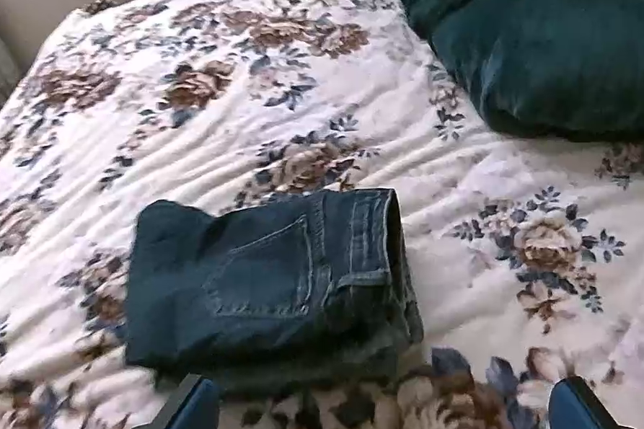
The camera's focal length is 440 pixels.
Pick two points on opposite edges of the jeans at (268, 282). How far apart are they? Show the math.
True size ≈ 21.2 cm
Opposite edges: (263, 203), (276, 395)
Size in the image = sqrt((276 - 263)^2 + (395 - 203)^2) = 192 px
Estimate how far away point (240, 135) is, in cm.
68.9
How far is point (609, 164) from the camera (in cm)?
64.9
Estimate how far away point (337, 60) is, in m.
0.80
